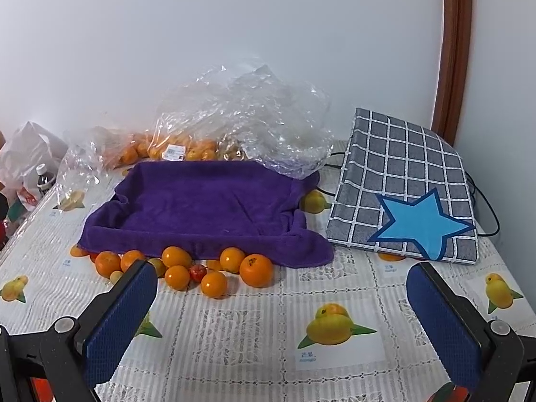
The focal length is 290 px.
(1) Measure the width of the fruit seen at (256,270) from the image. Measure in cm.
Solution: 4.1
(2) i need the depth for the blue star
Measure in cm.
Solution: 41.4
